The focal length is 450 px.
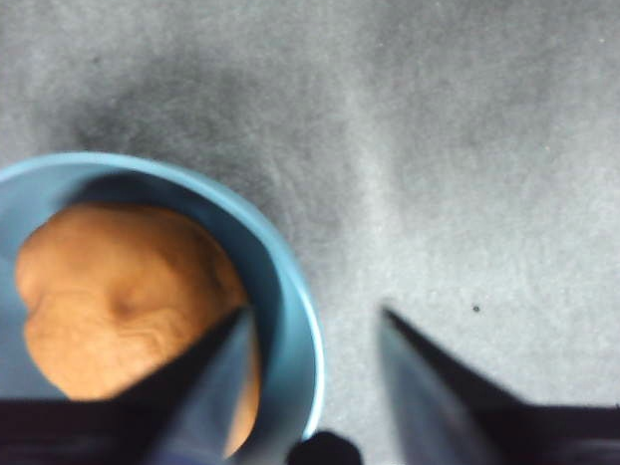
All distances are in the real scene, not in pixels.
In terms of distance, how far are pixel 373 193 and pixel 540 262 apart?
70 millimetres

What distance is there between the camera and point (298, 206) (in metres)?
0.174

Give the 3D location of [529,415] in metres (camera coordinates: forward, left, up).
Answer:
(0.059, -0.029, -0.024)

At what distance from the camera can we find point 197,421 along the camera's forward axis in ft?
0.288

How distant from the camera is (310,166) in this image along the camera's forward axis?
0.556 ft

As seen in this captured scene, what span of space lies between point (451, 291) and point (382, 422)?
68mm

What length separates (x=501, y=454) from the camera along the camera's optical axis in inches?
2.61

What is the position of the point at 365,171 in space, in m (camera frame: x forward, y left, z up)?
(0.168, -0.021, 0.023)

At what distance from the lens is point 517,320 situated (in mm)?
180

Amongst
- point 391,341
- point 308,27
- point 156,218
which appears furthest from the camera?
point 308,27

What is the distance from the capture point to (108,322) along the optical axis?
124mm

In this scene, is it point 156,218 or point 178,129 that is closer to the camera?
point 156,218

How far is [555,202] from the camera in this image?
0.166 meters

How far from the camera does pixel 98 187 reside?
0.140 meters

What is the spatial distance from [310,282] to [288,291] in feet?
0.088

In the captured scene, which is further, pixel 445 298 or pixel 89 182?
pixel 445 298

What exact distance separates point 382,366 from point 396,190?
7.0cm

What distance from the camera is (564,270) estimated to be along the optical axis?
17.3cm

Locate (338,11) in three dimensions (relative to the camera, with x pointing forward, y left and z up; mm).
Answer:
(154, -10, 76)

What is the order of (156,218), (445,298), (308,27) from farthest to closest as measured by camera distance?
1. (445,298)
2. (308,27)
3. (156,218)

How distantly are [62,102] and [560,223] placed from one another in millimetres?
192

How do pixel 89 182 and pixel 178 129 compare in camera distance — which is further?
pixel 178 129

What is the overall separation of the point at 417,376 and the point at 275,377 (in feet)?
0.238
